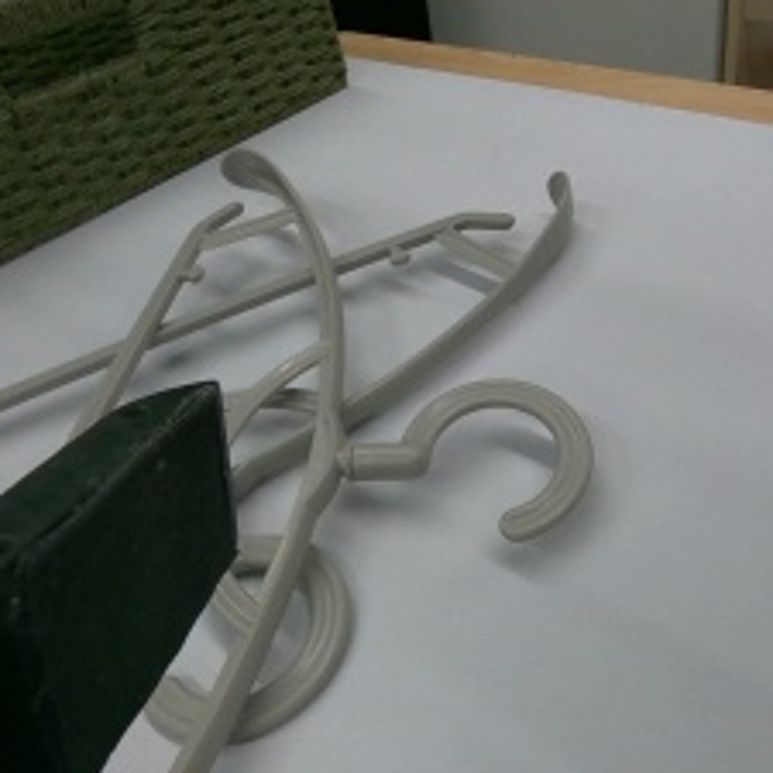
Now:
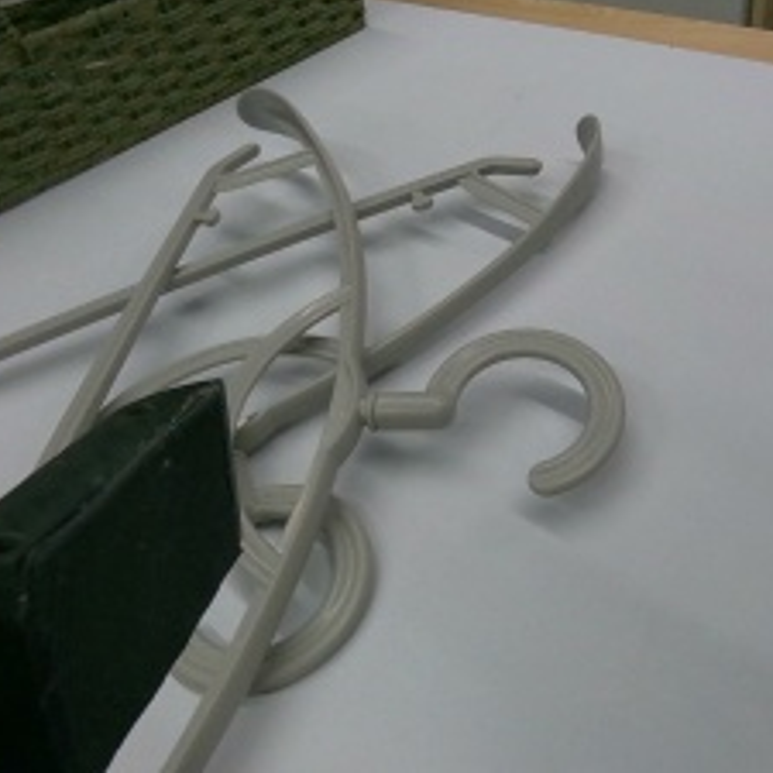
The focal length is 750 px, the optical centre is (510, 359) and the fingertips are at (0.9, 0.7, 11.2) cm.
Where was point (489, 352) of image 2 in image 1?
[462, 402]
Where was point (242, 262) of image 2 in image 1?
[225, 317]
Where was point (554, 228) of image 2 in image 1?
[527, 280]
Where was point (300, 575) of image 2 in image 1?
[279, 623]
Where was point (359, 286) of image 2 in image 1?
[337, 340]
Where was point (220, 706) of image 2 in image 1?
[202, 751]
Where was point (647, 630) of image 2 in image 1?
[619, 668]
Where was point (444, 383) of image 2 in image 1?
[419, 433]
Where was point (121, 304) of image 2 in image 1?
[108, 359]
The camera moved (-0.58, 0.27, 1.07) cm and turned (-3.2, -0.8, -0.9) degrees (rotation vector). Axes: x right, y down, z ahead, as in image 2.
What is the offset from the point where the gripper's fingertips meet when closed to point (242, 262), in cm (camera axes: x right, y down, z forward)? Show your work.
Same point in image 1: (225, 317)
Lens distortion: small
Without the rotation = (225, 317) rotated by (3.2, 0.8, 0.9) degrees = (237, 271)
Shift in y = 271 - 262 = 9 px, too small to triangulate
Estimated depth: about 32.1 cm
Right of the camera = (x - centre x) * depth / focal length = (242 - 510) * 32.1 / 750 = -11.5 cm
Down from the camera = (y - centre y) * depth / focal length = (262 - 359) * 32.1 / 750 = -4.2 cm
From the fingertips = (right, down, depth) - fingertips = (-11.5, -4.2, 32.1) - (0.9, 0.7, 11.2) = (-12.4, -4.9, 20.9) cm
Would closing now pinch that exact spot? no
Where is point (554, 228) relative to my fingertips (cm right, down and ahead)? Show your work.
Same point in image 1: (527, 280)
Lens distortion: small
Without the rotation = (527, 280) rotated by (3.2, 0.8, 0.9) degrees = (539, 238)
Shift in x = 539 - 554 = -15 px
Pixels from centre = 539 - 510 = 29 px
Depth = (focal length * move right - pixels from centre * move ahead) / shift = (750 * (-0.58) - 29 * 1.07) / (-15) = (-435 - 31.03) / (-15) = -466.03 / (-15) = 31.1 cm
Right of the camera = (x - centre x) * depth / focal length = (554 - 510) * 31.1 / 750 = 1.8 cm
Down from the camera = (y - centre y) * depth / focal length = (228 - 359) * 31.1 / 750 = -5.4 cm
From the fingertips = (right, down, depth) - fingertips = (1.8, -5.4, 31.1) - (0.9, 0.7, 11.2) = (0.9, -6.1, 19.9) cm
Would closing now pinch that exact spot? no
